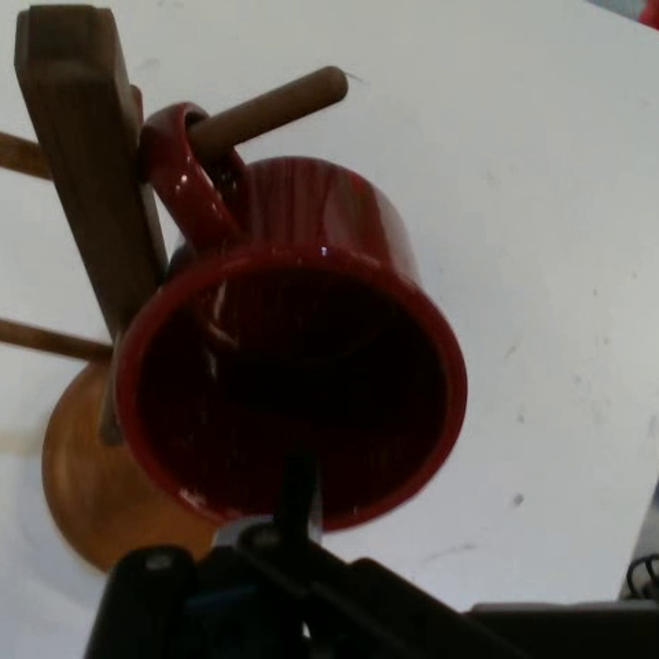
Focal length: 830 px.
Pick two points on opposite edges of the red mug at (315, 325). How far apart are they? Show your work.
Actual size: about 8.5 cm
Endpoints: (144, 307), (457, 340)
Size in the image = sqrt((457 - 144)^2 + (340 - 307)^2) = 315 px
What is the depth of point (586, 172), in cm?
59.0
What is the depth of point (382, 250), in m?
0.228
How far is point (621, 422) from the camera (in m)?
0.509
